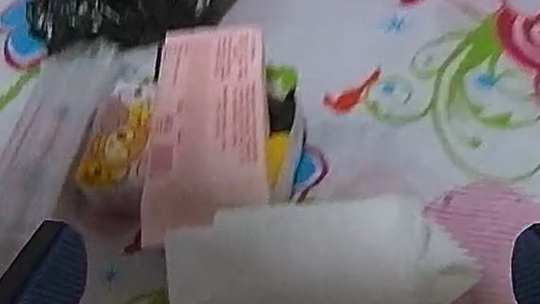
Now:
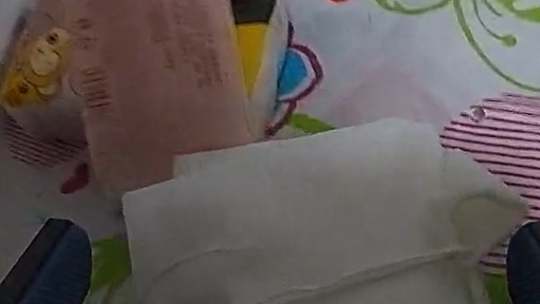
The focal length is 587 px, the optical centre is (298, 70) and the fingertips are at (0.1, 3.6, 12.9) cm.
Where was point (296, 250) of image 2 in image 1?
[307, 293]
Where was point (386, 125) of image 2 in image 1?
[382, 199]
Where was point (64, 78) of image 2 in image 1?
[131, 166]
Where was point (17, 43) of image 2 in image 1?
[90, 136]
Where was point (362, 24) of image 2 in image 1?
[359, 130]
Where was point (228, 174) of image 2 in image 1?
[256, 226]
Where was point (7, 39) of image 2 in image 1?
[81, 133]
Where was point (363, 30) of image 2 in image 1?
[359, 135]
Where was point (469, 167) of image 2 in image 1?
[444, 235]
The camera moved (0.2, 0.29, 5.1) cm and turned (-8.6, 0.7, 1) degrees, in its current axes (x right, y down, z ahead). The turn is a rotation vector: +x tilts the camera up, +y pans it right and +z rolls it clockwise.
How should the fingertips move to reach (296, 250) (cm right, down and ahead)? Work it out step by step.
Match in image 1: (307, 293)
Lens distortion: too large to triangulate
Estimated depth ≈ 10.3 cm
Right of the camera = (x - centre x) × depth / focal length = (296 - 298) × 10.3 / 587 = 0.0 cm
Down from the camera = (y - centre y) × depth / focal length = (250 - 70) × 10.3 / 587 = 3.2 cm
From the fingertips = (right, down, depth) - fingertips = (0.0, 3.2, 10.3) - (0.1, 3.6, 12.9) = (-0.1, -0.4, -2.6) cm
Between the fingers? maybe
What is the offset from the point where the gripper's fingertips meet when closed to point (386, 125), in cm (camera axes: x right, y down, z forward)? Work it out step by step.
Match in image 1: (382, 199)
Lens distortion: too large to triangulate
Estimated depth ≈ 11.7 cm
Right of the camera = (x - centre x) × depth / focal length = (386 - 298) × 11.7 / 587 = 1.8 cm
Down from the camera = (y - centre y) × depth / focal length = (125 - 70) × 11.7 / 587 = 1.1 cm
From the fingertips = (right, down, depth) - fingertips = (1.8, 1.1, 11.7) - (0.1, 3.6, 12.9) = (1.7, -2.5, -1.2) cm
Between the fingers? no
